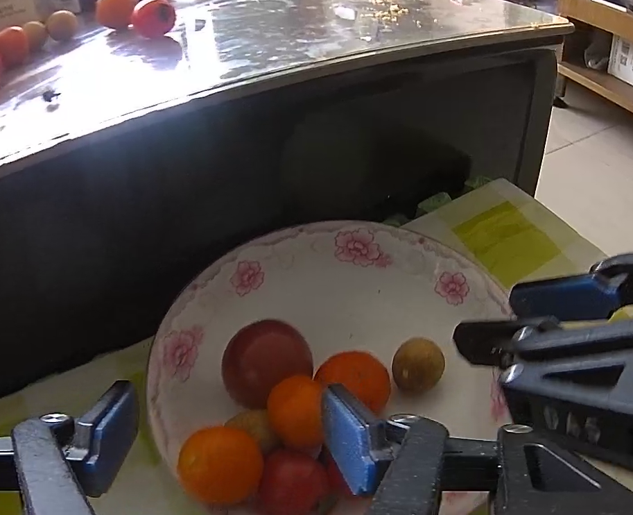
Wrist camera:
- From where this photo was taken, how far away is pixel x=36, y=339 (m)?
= 0.243
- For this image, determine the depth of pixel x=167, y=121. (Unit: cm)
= 21.1
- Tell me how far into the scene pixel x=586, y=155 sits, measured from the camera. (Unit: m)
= 1.039
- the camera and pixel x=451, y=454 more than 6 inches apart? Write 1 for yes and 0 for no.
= 0
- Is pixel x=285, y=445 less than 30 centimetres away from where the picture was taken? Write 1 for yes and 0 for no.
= 1
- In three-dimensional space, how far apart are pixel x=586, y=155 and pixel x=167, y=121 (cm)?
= 108.4
